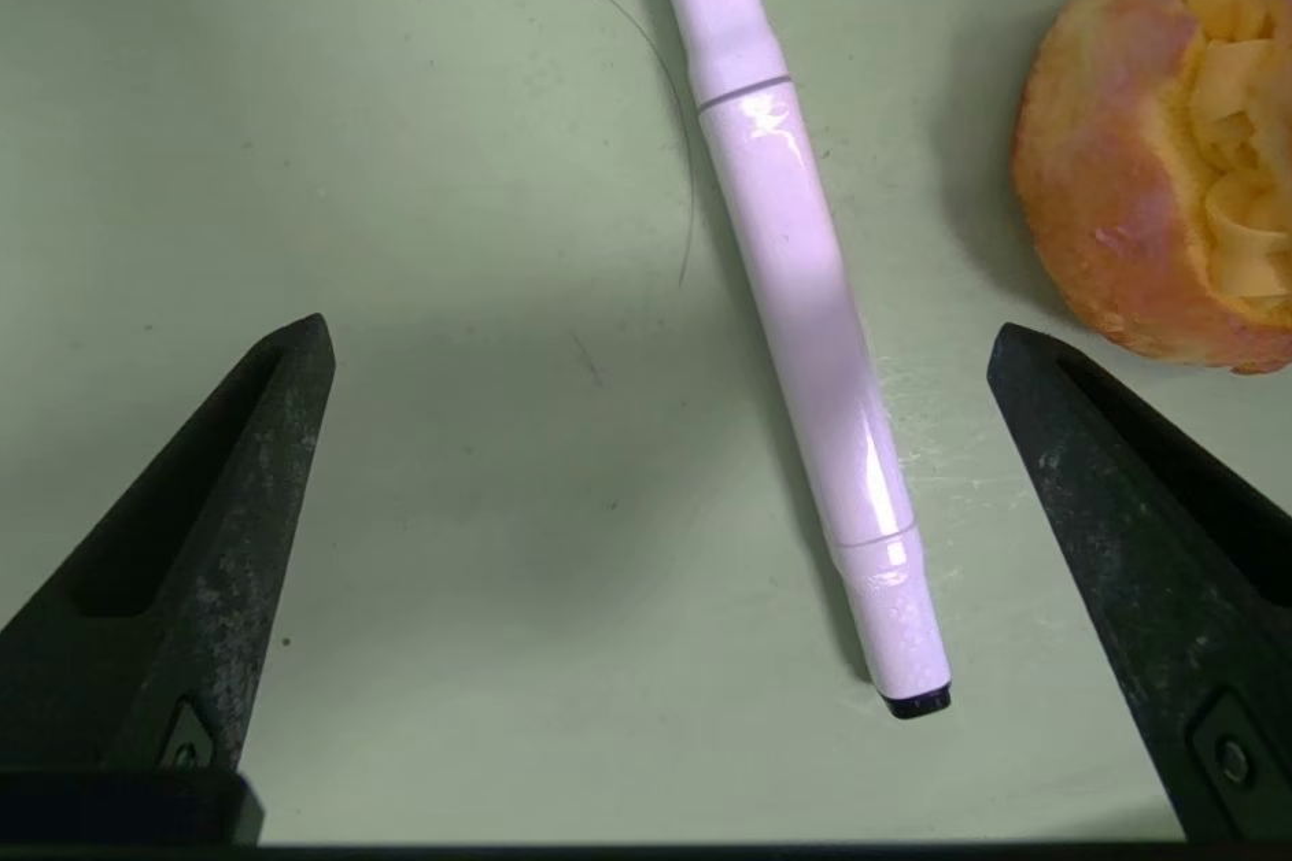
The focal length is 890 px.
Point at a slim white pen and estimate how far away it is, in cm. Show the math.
Location: (796, 285)
Endpoints: (756, 306), (847, 280)
Size in the image = sqrt((847 - 756)**2 + (306 - 280)**2) = 95 px
Physical size ~ 1.6 cm
Depth = focal length * physical size / size in the image = 890 * 1.6 / 95 = 15.0 cm
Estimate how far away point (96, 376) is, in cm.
16.5
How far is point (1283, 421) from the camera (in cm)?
17.0
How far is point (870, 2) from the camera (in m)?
0.160
